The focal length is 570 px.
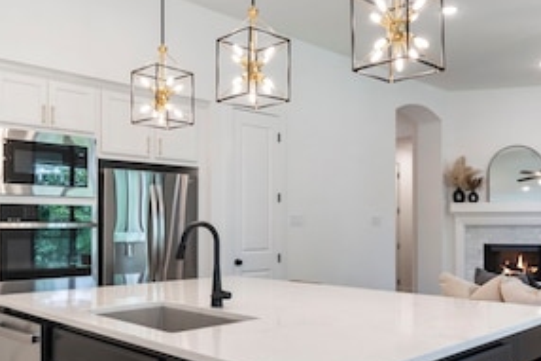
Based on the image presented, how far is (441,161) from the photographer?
313 inches

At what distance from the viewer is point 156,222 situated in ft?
15.0

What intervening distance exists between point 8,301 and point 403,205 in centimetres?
783

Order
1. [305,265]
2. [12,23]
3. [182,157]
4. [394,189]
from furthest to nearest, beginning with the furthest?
[394,189] > [305,265] > [182,157] > [12,23]

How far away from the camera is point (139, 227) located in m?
4.45

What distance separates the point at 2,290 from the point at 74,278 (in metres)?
0.48

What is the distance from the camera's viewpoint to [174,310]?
2.53m

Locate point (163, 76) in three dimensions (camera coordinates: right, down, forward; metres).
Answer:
(-0.57, -0.55, 3.25)

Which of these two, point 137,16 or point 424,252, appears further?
point 424,252

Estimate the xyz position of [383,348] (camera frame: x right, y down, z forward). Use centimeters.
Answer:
(32, 47, 155)

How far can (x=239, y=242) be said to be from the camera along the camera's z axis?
202 inches

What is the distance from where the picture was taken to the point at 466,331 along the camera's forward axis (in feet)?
5.79

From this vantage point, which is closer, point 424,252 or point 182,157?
point 182,157

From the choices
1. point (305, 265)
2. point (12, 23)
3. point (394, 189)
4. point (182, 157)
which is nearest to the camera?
point (12, 23)

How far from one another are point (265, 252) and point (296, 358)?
12.6 feet

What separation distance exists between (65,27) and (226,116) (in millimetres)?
1444

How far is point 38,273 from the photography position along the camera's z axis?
3.96 m

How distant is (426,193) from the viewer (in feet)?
26.7

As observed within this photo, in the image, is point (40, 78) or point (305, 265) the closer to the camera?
point (40, 78)

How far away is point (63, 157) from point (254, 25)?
1.99m

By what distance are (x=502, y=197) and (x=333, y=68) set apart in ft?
10.2

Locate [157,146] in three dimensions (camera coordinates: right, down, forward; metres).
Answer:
(-0.88, -0.25, 4.66)

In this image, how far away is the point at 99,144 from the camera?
4342 mm
